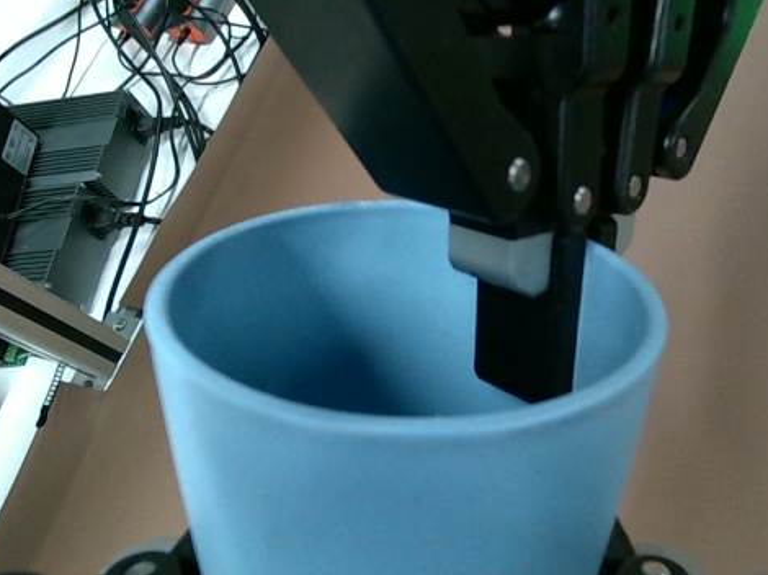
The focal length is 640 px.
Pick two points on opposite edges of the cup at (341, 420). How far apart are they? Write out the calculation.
Physical span ≈ 6.9 cm
Edge pixels: (165, 420), (642, 420)
Span in the image = 642 - 165 = 477 px
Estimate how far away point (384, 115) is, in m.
0.099
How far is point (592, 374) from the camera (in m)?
0.122
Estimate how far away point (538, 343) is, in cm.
12.4
